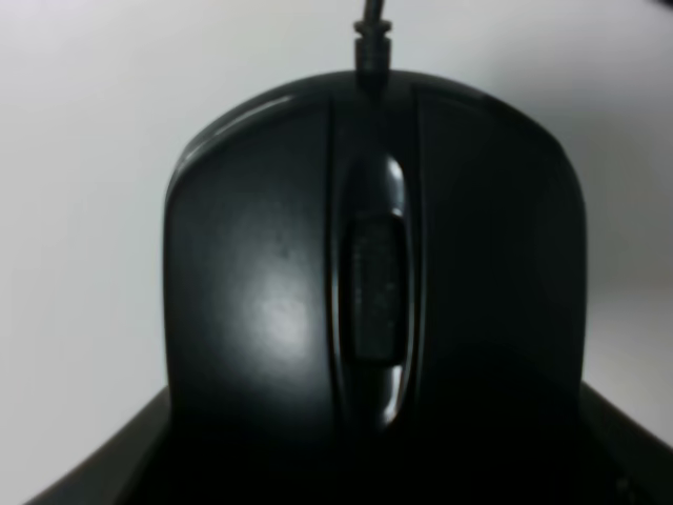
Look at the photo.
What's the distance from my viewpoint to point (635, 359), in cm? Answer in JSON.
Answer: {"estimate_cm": 22.9}
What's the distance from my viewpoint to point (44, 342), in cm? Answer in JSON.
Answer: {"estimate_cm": 22.9}
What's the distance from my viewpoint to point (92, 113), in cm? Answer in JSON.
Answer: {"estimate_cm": 20.4}
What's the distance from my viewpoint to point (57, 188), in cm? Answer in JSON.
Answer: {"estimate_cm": 21.2}
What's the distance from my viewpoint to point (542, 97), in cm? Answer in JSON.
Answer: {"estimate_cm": 20.3}
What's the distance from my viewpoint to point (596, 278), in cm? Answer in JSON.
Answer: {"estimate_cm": 21.9}
